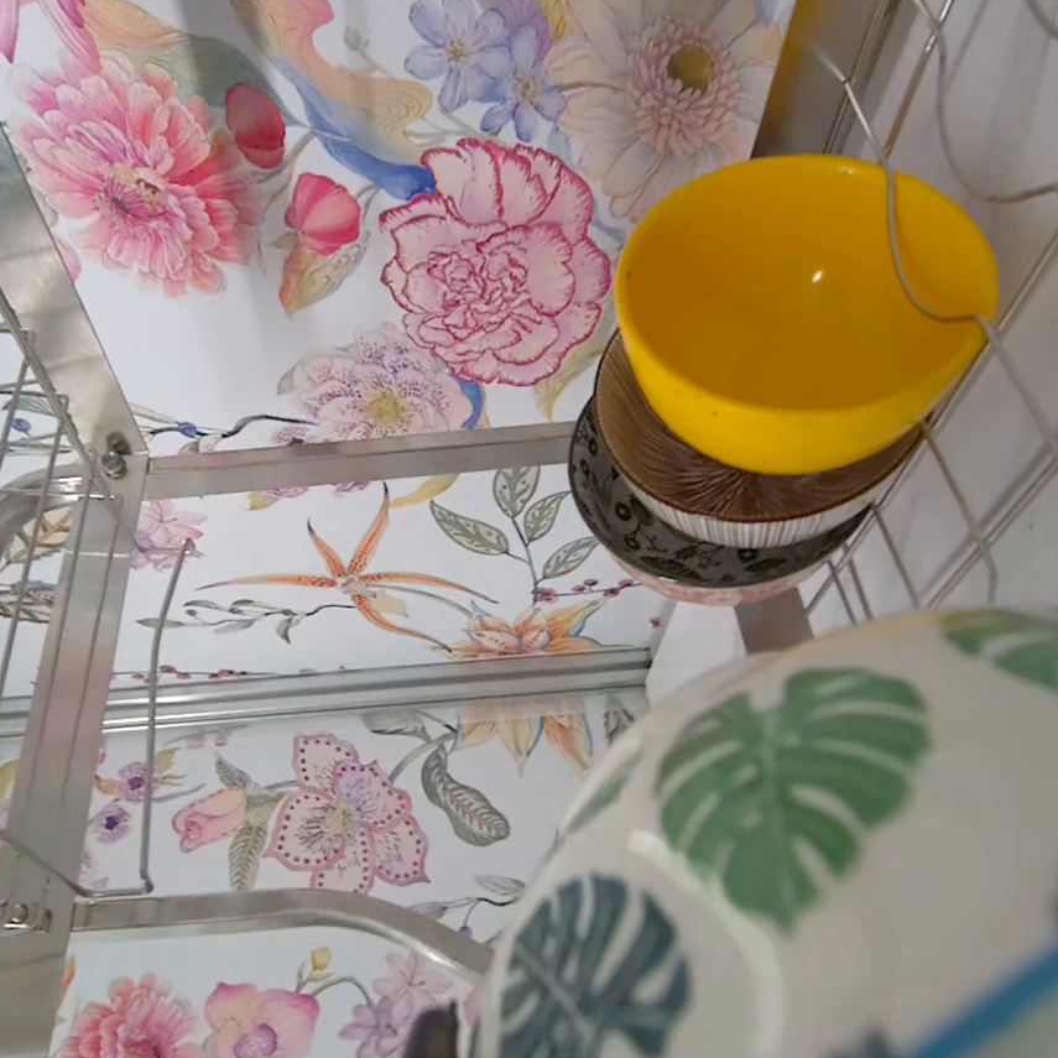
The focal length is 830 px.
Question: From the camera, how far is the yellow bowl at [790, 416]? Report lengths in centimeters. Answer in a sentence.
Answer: The yellow bowl at [790, 416] lies at roughly 23.4 cm from the camera.

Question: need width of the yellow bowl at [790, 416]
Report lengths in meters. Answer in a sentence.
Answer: The real width of the yellow bowl at [790, 416] is roughly 0.113 m.

